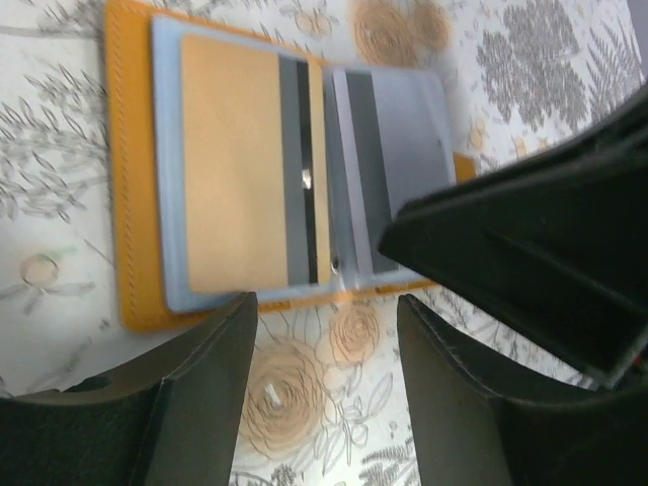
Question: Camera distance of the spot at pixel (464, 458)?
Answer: 77mm

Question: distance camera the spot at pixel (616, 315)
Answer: 124mm

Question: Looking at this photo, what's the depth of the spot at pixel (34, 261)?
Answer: 122mm

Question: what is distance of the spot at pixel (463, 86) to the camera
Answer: 249mm

